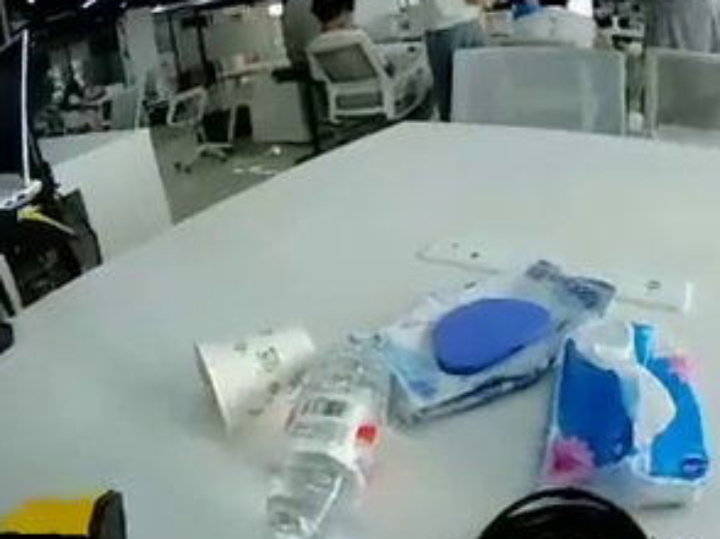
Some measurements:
Input: In a mirrored copy of this image, which would be further left, the blue tissue pack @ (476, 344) or the paper cup?
Output: the blue tissue pack
Input: Taking horizontal pixel position as a number rising toward the right, does the bottle @ (339, 412) score higher than the blue tissue pack?
Output: no
